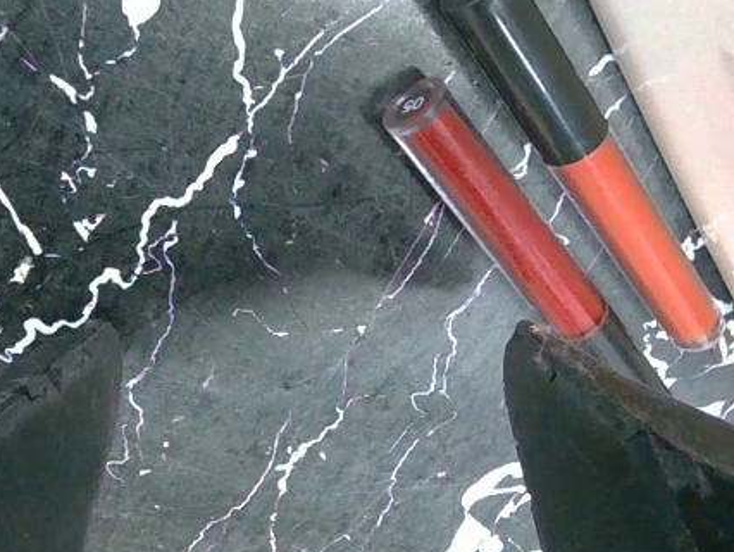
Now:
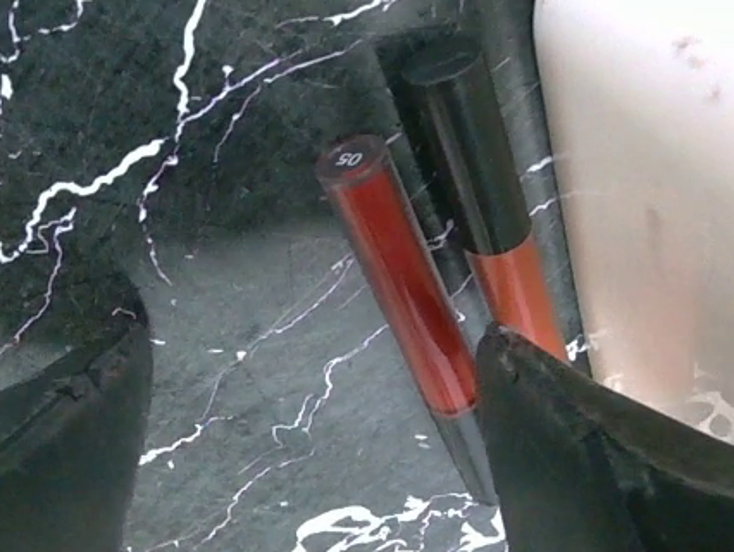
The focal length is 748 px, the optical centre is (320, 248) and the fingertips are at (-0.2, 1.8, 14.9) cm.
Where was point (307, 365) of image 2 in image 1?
[427, 325]
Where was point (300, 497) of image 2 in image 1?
[456, 464]
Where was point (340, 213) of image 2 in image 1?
[417, 160]
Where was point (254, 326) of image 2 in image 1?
[367, 297]
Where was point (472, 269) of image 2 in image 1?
[562, 186]
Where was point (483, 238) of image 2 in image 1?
[560, 147]
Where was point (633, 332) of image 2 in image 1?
out of view
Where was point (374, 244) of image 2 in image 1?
[459, 183]
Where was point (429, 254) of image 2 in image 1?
[515, 183]
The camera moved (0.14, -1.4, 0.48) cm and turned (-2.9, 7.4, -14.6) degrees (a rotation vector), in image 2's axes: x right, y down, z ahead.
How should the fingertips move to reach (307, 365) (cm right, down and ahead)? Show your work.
Match in image 1: (427, 325)
Lens distortion: small
With the camera's turn undone = (427, 325) rotated by (2.9, -7.4, 14.6) degrees = (313, 299)
Shift in y = 299 - 365 = -66 px
Pixels from centre = 299 - 248 = 51 px
Depth = (focal length * move down - pixels from centre * move ahead) / shift = (748 * (-1.4) - 51 * 0.48) / (-66) = (-1047.2 - 24.48) / (-66) = -1071.68 / (-66) = 16.2 cm
Right of the camera = (x - centre x) * depth / focal length = (307 - 320) * 16.2 / 748 = -0.3 cm
Down from the camera = (y - centre y) * depth / focal length = (365 - 248) * 16.2 / 748 = 2.5 cm
From the fingertips = (right, down, depth) - fingertips = (-0.3, 2.5, 16.2) - (-0.2, 1.8, 14.9) = (-0.1, 0.7, 1.3) cm
Between the fingers? maybe
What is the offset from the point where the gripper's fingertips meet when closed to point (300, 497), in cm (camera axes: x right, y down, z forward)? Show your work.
Match in image 1: (456, 464)
Lens distortion: small
With the camera's turn undone = (456, 464) rotated by (2.9, -7.4, 14.6) degrees = (305, 436)
Shift in y = 436 - 497 = -61 px
Pixels from centre = 436 - 248 = 188 px
Depth = (focal length * move down - pixels from centre * move ahead) / shift = (748 * (-1.4) - 188 * 0.48) / (-61) = (-1047.2 - 90.24) / (-61) = -1137.44 / (-61) = 18.6 cm
Right of the camera = (x - centre x) * depth / focal length = (300 - 320) * 18.6 / 748 = -0.5 cm
Down from the camera = (y - centre y) * depth / focal length = (497 - 248) * 18.6 / 748 = 6.2 cm
From the fingertips = (right, down, depth) - fingertips = (-0.5, 6.2, 18.6) - (-0.2, 1.8, 14.9) = (-0.3, 4.4, 3.7) cm
Between the fingers? no
